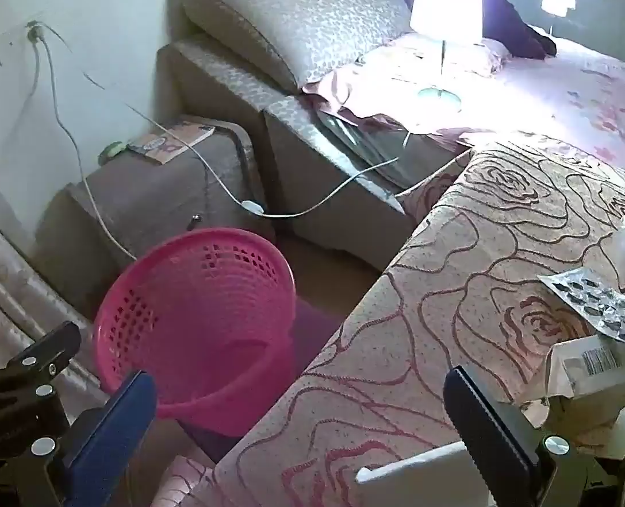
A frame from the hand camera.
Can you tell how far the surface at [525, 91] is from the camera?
79.2 cm.

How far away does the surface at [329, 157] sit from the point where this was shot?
81.3 cm, roughly.

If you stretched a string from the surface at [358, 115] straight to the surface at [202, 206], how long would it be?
About 44.9 cm apart.

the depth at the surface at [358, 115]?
I'd estimate 78.9 cm.

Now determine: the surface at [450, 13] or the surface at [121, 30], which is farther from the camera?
That's the surface at [121, 30].

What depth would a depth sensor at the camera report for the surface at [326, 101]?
Roughly 82.9 cm.

